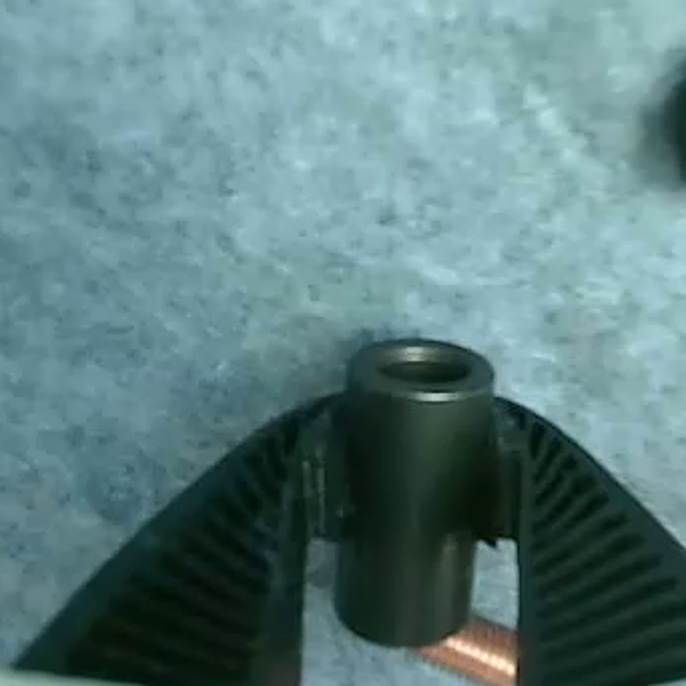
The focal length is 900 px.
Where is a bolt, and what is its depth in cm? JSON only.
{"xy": [472, 650], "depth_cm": 14.0}
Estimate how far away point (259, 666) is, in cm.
7.7
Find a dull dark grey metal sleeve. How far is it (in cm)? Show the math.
Position in the image: (410, 494)
Edges: (412, 645), (416, 340)
Size in pixels = sqrt((416 - 412)**2 + (645 - 340)**2) = 305 px
True size ~ 3.8 cm
Depth = focal length * true size / size in pixels = 900 * 3.8 / 305 = 11.2 cm
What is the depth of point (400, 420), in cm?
10.3
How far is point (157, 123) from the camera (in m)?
0.117
